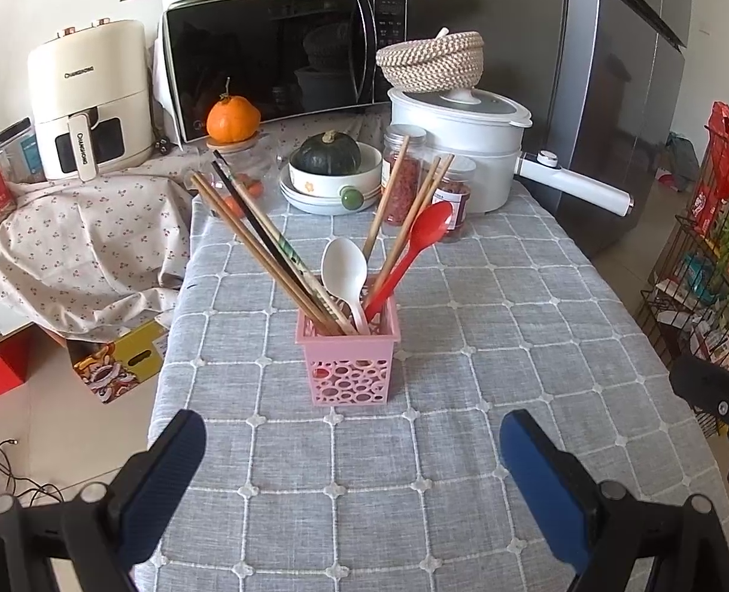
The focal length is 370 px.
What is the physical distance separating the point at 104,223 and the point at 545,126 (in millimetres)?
840

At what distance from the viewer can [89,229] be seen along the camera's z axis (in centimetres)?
49.5

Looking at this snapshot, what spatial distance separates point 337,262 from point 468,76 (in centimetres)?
40.2

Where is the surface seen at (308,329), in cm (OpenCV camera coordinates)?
(-4.3, 2.6, 27.9)

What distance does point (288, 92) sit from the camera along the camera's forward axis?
22.74 inches

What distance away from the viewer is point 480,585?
8.03 inches

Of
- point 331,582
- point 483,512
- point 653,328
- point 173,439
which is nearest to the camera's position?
point 173,439

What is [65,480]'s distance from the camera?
19.14 inches

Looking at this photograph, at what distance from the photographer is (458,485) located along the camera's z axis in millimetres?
271

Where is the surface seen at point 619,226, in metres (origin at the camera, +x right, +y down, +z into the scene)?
(0.871, -0.247, 1.024)

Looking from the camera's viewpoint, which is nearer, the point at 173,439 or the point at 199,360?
the point at 173,439

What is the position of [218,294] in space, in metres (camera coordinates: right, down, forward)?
(-0.180, -0.003, 0.430)

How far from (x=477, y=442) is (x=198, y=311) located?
0.338 m

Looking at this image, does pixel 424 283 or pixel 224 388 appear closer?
pixel 224 388

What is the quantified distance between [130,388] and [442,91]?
83.4cm

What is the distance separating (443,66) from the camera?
0.448 metres

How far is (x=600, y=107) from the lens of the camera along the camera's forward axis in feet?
1.813

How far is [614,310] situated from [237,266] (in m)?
0.525

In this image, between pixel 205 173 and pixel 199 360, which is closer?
pixel 199 360

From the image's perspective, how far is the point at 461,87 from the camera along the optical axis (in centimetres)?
48.0

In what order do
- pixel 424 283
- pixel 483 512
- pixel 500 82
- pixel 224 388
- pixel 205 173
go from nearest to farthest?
1. pixel 483 512
2. pixel 224 388
3. pixel 424 283
4. pixel 205 173
5. pixel 500 82

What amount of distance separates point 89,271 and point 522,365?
2.271 ft

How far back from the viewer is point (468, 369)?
1.191ft
